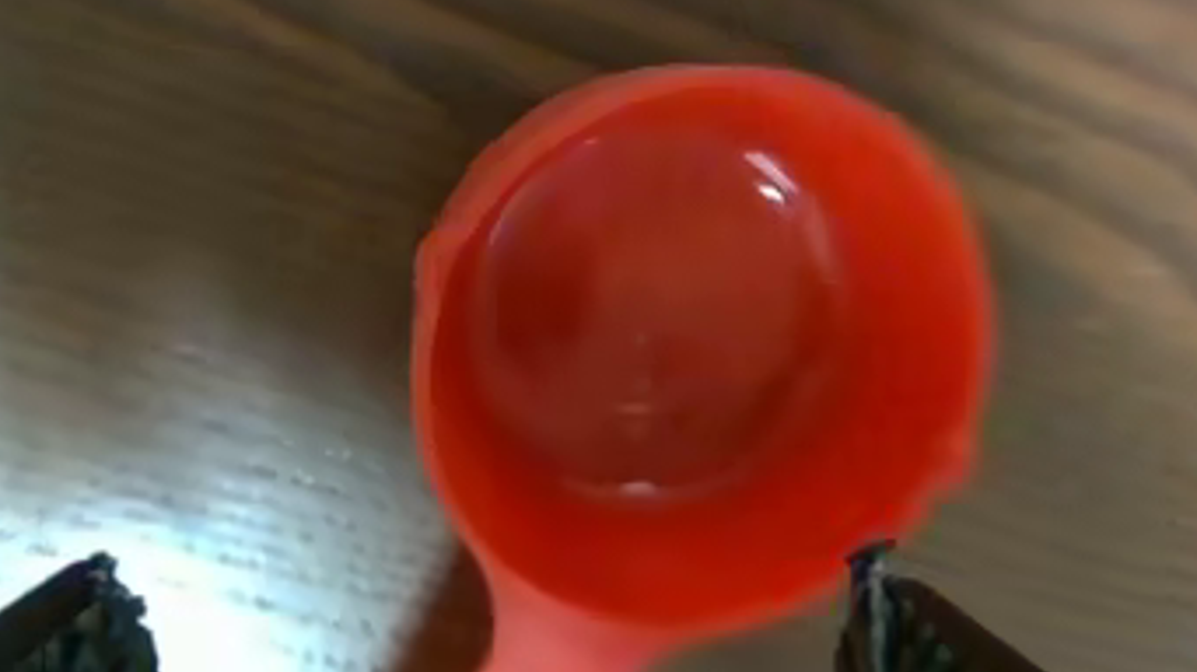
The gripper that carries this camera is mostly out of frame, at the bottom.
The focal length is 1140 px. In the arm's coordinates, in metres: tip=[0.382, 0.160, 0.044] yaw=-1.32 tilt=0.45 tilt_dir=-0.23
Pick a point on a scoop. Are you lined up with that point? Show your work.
Scoop: at (698, 362)
Where the gripper would land: (432, 524)
Gap right in the image ~ 0.040 m
Gap up in the image ~ 0.014 m
Image right, in the arm's axes = (cos(yaw), sin(yaw)) = (cos(-1.32), sin(-1.32)) = (0.248, -0.969)
Image up, in the arm's axes = (-sin(yaw), cos(yaw)) = (0.969, 0.248)
Move = gap right * image right + gap up * image up = 0.040 * (0.248, -0.969) + 0.014 * (0.969, 0.248) = (0.023, -0.035) m
New position = tip + move = (0.382, 0.160) + (0.023, -0.035) = (0.405, 0.125) m
Distance to move = sqrt(0.023**2 + (-0.035)**2) = 0.042 m
Lined up (within 0.02 m)? 0.042 >= 0.02, so no
